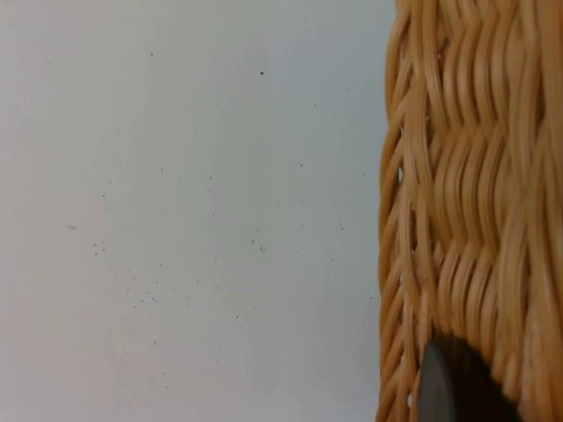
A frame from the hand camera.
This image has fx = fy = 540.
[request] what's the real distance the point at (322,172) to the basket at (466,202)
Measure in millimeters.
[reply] Around 165 mm.
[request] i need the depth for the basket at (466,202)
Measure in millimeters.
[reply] Around 105 mm.
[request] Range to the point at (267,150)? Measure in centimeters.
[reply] Around 25 cm.
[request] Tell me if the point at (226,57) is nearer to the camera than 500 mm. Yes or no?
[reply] Yes.
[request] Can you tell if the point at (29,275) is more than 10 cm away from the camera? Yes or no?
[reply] Yes.
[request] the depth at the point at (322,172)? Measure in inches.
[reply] Around 11 in.
